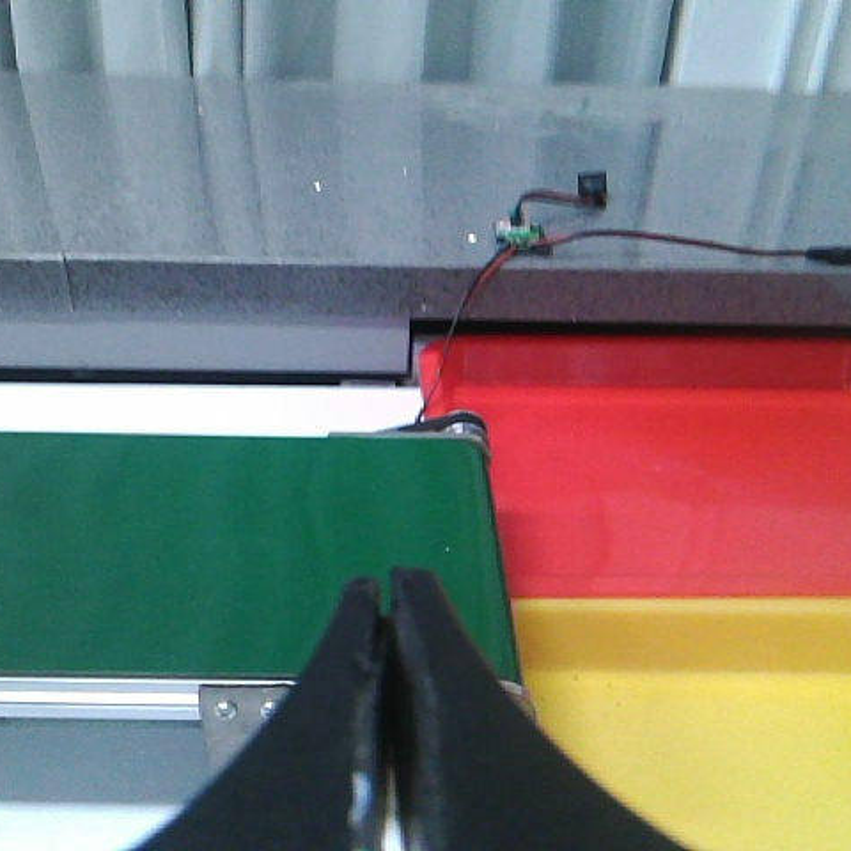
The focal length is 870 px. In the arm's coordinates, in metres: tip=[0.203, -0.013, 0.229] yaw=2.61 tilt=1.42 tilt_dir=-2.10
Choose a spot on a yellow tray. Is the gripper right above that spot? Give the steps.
Yellow tray: pixel (759, 722)
Spot straight below the gripper: below the picture
Offset right in the picture ≈ 0.152 m
Offset up in the picture ≈ 0.171 m
Picture right, in the arm's axes = (cos(yaw), sin(yaw)) = (cos(2.61), sin(2.61)) = (-0.862, 0.507)
Picture up, in the arm's axes = (-sin(yaw), cos(yaw)) = (-0.507, -0.862)
Move = offset right × picture right + offset up × picture up = 0.152 × (-0.862, 0.507) + 0.171 × (-0.507, -0.862) = (-0.218, -0.070) m
New position = tip + move = (0.203, -0.013) + (-0.218, -0.070) = (-0.015, -0.083) m
Length of the move = √((-0.218)² + (-0.070)²) = 0.229 m
Lined up (within 0.02 m)? 0.229 ≥ 0.02, so no
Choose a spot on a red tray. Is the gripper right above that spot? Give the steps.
Red tray: pixel (667, 468)
Spot straight below the gripper: below the picture
Offset right in the picture ≈ 0.165 m
Offset up in the picture ≈ 0.356 m
Picture right, in the arm's axes = (cos(yaw), sin(yaw)) = (cos(2.61), sin(2.61)) = (-0.862, 0.507)
Picture up, in the arm's axes = (-sin(yaw), cos(yaw)) = (-0.507, -0.862)
Move = offset right × picture right + offset up × picture up = 0.165 × (-0.862, 0.507) + 0.356 × (-0.507, -0.862) = (-0.323, -0.223) m
New position = tip + move = (0.203, -0.013) + (-0.323, -0.223) = (-0.120, -0.236) m
Length of the move = √((-0.323)² + (-0.223)²) = 0.393 m
Lined up (within 0.02 m)? 0.393 ≥ 0.02, so no
